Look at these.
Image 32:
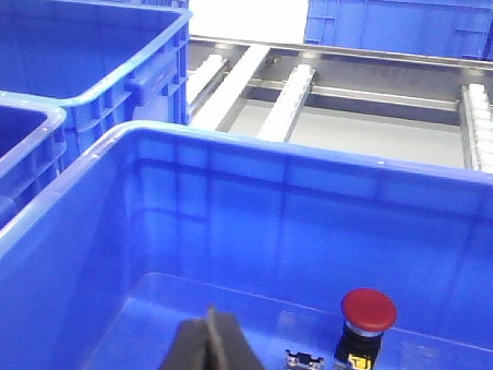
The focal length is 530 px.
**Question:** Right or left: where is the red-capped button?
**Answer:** right

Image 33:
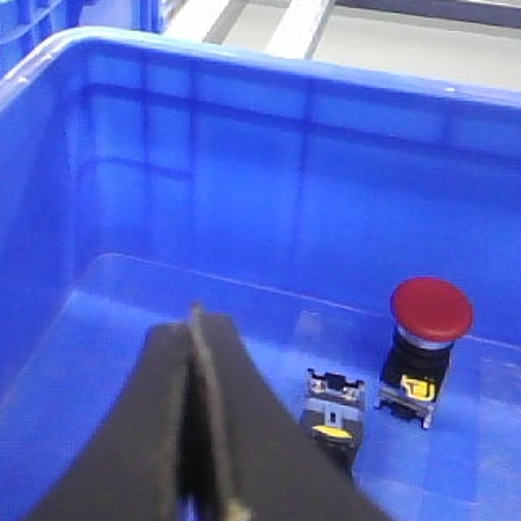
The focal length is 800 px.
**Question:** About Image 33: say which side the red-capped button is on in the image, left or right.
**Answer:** right

